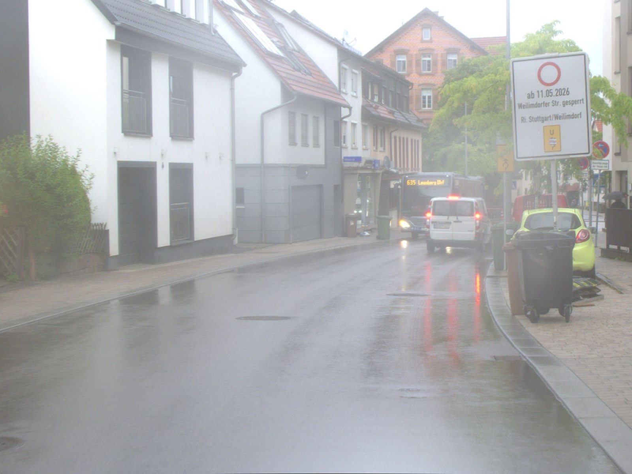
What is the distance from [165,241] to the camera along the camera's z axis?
35.2m

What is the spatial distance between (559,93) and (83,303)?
8.49 m

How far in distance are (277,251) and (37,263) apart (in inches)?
686

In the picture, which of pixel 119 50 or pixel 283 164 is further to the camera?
pixel 283 164

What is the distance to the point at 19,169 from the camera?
1095 inches

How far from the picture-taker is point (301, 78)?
51.0 meters

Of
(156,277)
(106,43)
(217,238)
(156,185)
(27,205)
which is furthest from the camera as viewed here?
(217,238)

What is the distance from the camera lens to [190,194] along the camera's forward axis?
37868 mm

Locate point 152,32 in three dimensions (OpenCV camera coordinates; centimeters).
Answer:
(-394, -490, 3260)

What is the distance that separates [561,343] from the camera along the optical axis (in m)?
15.3

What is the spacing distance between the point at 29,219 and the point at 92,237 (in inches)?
63.0

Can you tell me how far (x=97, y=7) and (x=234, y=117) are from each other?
35.0 feet

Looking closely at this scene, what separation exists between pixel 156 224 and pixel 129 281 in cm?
733

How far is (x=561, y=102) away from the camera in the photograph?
21059 mm

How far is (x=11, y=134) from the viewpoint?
32025 mm

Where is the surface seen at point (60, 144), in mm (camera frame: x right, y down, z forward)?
(-6000, -2156, 31767)

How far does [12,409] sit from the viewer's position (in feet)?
34.8

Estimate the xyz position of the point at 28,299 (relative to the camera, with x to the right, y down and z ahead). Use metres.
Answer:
(-4.91, 1.06, 23.14)

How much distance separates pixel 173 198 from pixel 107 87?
4.89m

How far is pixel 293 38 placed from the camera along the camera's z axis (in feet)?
194

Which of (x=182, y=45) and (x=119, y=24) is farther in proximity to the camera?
(x=182, y=45)

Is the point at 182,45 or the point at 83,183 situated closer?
the point at 83,183

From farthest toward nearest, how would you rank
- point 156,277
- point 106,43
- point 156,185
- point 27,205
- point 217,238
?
point 217,238 → point 156,185 → point 106,43 → point 156,277 → point 27,205
